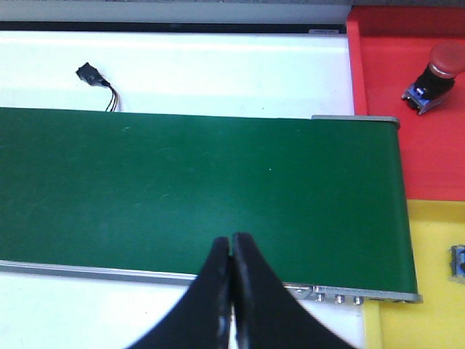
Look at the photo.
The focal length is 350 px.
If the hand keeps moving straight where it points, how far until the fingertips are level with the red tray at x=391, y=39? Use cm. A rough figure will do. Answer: Estimated 37 cm.
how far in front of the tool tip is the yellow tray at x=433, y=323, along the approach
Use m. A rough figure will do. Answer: 0.14 m or so.
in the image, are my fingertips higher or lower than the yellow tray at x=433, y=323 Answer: The fingertips are higher in the image.
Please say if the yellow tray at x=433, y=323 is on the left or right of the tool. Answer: Pretty sure it's right.
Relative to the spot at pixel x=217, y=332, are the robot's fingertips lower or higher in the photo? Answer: In the photo, the robot's fingertips appear higher than the spot at pixel x=217, y=332.
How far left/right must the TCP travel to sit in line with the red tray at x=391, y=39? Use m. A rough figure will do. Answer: My estimate is 0.20 m right.
